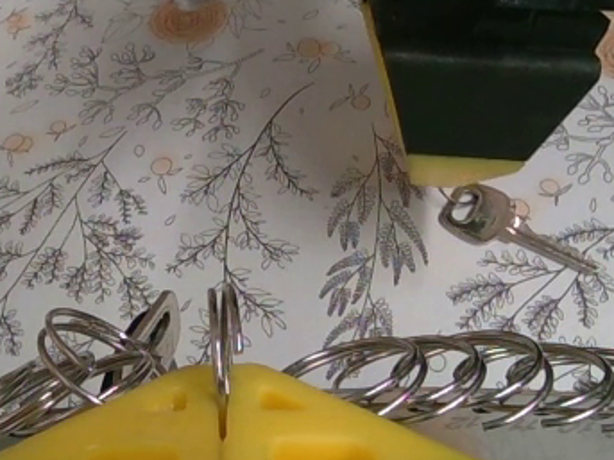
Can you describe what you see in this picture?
Keys and a number of silver rings lie on a white surface printed with leafy branches and orange flowers, with a dark, yellow-edged object at the top and yellow gripper parts at the bottom.

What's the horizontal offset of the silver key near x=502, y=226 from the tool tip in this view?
Right by 101 millimeters

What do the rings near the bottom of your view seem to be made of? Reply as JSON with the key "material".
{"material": "metal"}

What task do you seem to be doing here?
I seem to be handling keys and metal rings, perhaps picking up a ring.

